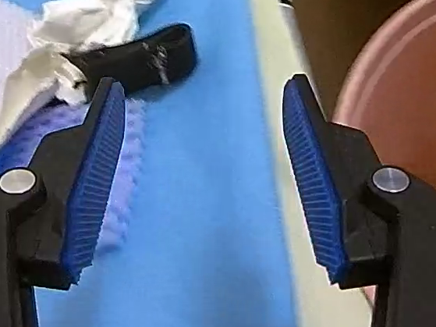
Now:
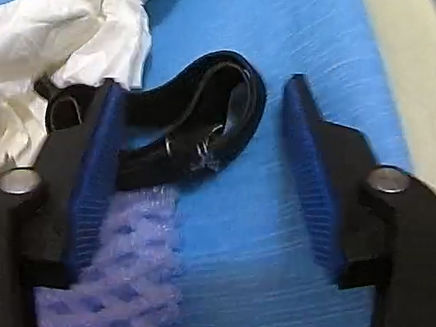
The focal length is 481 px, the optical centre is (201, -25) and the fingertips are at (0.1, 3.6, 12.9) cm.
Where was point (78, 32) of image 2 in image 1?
[98, 19]
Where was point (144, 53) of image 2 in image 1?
[132, 32]
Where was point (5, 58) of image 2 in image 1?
[59, 25]
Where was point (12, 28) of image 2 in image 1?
[65, 9]
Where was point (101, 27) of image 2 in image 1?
[110, 18]
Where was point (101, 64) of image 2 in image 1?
[108, 36]
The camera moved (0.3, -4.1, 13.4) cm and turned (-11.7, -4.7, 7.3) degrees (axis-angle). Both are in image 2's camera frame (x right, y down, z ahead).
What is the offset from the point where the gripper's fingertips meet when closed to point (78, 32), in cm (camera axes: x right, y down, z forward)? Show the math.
Same point in image 1: (98, 19)
Lens distortion: small
With the camera's turn undone = (98, 19) rotated by (11.7, 4.7, -7.3) degrees = (139, -69)
Parallax in y = -69 − 32 = -101 px
Pixels from centre = -69 − (-25) = -44 px
Depth = (focal length × move down − pixels from centre × move ahead) / parallax = (481 × (-4.1) − (-44) × 13.4) / (-101) = (-1972.1 − (-589.6)) / (-101) = -1382.5 / (-101) = 13.7 cm
Right of the camera = (x − centre x) × depth / focal length = (78 − 201) × 13.7 / 481 = -3.5 cm
Down from the camera = (y − centre y) × depth / focal length = (32 − (-25)) × 13.7 / 481 = 1.6 cm
From the fingertips = (right, down, depth) − fingertips = (-3.5, 1.6, 13.7) − (0.1, 3.6, 12.9) = (-3.6, -2.0, 0.8) cm
Would closing now pinch that exact spot? maybe
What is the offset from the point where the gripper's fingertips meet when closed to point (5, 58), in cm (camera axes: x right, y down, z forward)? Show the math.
Same point in image 1: (59, 25)
Lens distortion: large, but it has little effect on this depth
With the camera's turn undone = (59, 25) rotated by (11.7, 4.7, -7.3) degrees = (103, -59)
Parallax in y = -59 − 58 = -117 px
Pixels from centre = -59 − (-25) = -34 px
Depth = (focal length × move down − pixels from centre × move ahead) / parallax = (481 × (-4.1) − (-34) × 13.4) / (-117) = (-1972.1 − (-455.6)) / (-117) = -1516.5 / (-117) = 13.0 cm
Right of the camera ≈ -5.7 cm
Down from the camera ≈ 2.4 cm
From the fingertips = (right, down, depth) − fingertips = (-5.7, 2.4, 13.0) − (0.1, 3.6, 12.9) = (-5.8, -1.2, 0.1) cm
Would closing now pinch that exact spot? no
